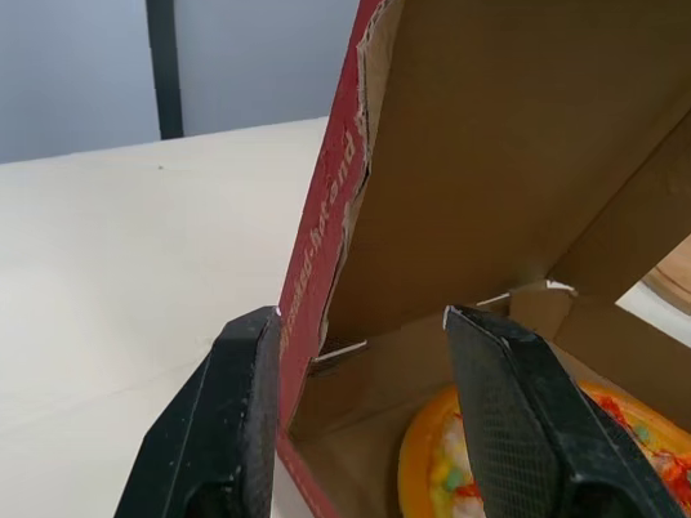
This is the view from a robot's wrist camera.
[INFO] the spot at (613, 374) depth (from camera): 33.1 cm.
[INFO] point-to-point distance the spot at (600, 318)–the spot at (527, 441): 30.5 cm.
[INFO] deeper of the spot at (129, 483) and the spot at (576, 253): The spot at (576, 253).
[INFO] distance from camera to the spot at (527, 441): 6.6 cm.
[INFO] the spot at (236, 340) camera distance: 7.8 cm.
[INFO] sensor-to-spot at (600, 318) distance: 33.5 cm.
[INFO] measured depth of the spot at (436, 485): 22.2 cm.
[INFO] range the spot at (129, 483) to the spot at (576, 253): 33.5 cm.
